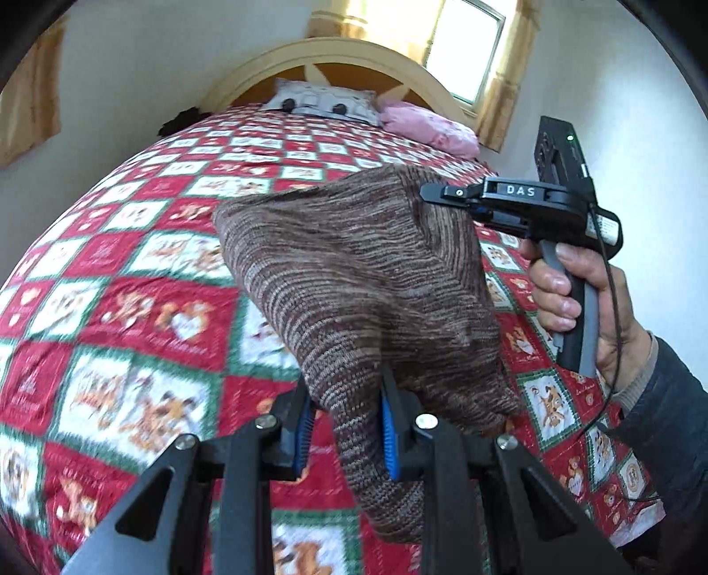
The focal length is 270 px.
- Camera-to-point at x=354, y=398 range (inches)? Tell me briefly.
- About 3.6 inches from the camera.
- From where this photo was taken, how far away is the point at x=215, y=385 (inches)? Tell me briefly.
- 6.7 inches from the camera.
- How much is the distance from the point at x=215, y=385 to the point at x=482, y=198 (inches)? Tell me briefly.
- approx 9.0 inches
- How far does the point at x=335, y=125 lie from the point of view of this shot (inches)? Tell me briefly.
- I'd estimate 39.3 inches.
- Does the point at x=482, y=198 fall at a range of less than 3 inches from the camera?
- no
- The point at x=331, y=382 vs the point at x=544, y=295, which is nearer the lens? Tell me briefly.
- The point at x=331, y=382.
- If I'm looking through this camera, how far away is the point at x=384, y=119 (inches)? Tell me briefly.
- Roughly 46.9 inches.
